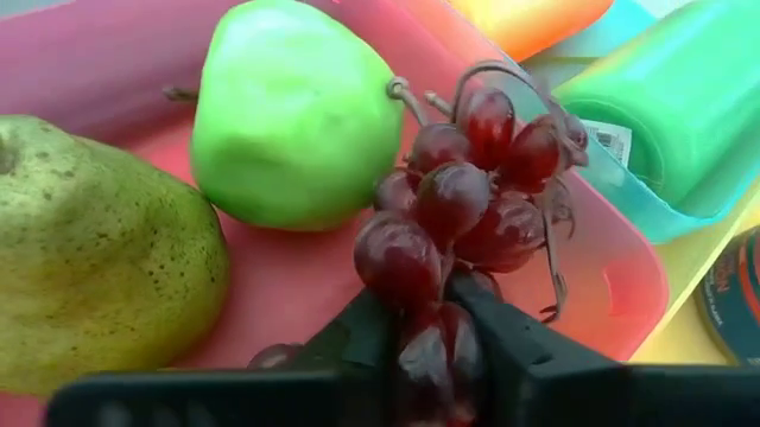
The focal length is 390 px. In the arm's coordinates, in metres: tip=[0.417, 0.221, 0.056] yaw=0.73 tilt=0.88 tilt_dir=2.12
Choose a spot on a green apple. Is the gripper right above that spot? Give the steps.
Green apple: at (297, 113)
Going straight down, the gripper lands at: (418, 284)
Offset right in the picture ≈ -0.038 m
Offset up in the picture ≈ 0.040 m
Picture right, in the arm's axes = (cos(yaw), sin(yaw)) = (cos(0.73), sin(0.73)) = (0.745, 0.667)
Picture up, in the arm's axes = (-sin(yaw), cos(yaw)) = (-0.667, 0.745)
Move = offset right × picture right + offset up × picture up = -0.038 × (0.745, 0.667) + 0.040 × (-0.667, 0.745) = (-0.055, 0.004) m
New position = tip + move = (0.417, 0.221) + (-0.055, 0.004) = (0.362, 0.225) m
Length of the move = √((-0.055)² + 0.004²) = 0.055 m
Lined up (within 0.02 m)? 0.055 ≥ 0.02, so no
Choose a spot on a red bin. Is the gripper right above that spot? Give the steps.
Red bin: at (618, 279)
Going straight down, the gripper lands at: (418, 284)
Offset right in the picture ≈ 0.059 m
Offset up in the picture ≈ 0.003 m
Picture right, in the arm's axes = (cos(yaw), sin(yaw)) = (cos(0.73), sin(0.73)) = (0.745, 0.667)
Picture up, in the arm's axes = (-sin(yaw), cos(yaw)) = (-0.667, 0.745)
Move = offset right × picture right + offset up × picture up = 0.059 × (0.745, 0.667) + 0.003 × (-0.667, 0.745) = (0.042, 0.042) m
New position = tip + move = (0.417, 0.221) + (0.042, 0.042) = (0.459, 0.263) m
Length of the move = √(0.042² + 0.042²) = 0.059 m
Lined up (within 0.02 m)? 0.059 ≥ 0.02, so no
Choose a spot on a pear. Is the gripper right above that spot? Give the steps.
Pear: at (101, 255)
Going straight down, the gripper lands at: (418, 284)
Offset right in the picture ≈ -0.074 m
Offset up in the picture ≈ -0.005 m (measured parallel to the ground, though from here the point appears above the landing spot)
Picture right, in the arm's axes = (cos(yaw), sin(yaw)) = (cos(0.73), sin(0.73)) = (0.745, 0.667)
Picture up, in the arm's axes = (-sin(yaw), cos(yaw)) = (-0.667, 0.745)
Move = offset right × picture right + offset up × picture up = -0.074 × (0.745, 0.667) + (-0.005) × (-0.667, 0.745) = (-0.052, -0.053) m
New position = tip + move = (0.417, 0.221) + (-0.052, -0.053) = (0.365, 0.168) m
Length of the move = √((-0.052)² + (-0.053)²) = 0.074 m
Lined up (within 0.02 m)? 0.074 ≥ 0.02, so no
